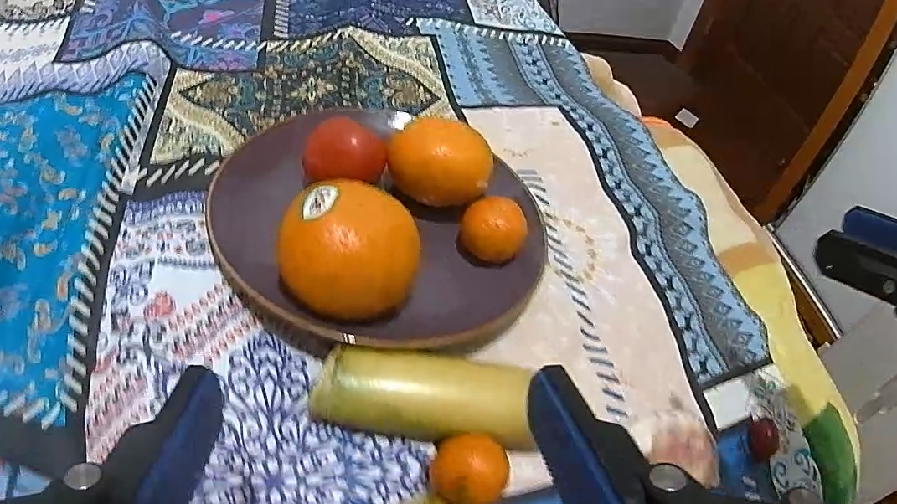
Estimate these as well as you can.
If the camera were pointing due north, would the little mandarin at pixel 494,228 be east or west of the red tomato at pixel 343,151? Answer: east
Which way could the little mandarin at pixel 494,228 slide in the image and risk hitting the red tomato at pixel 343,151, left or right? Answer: left
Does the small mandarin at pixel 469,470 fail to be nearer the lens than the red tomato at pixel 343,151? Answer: no
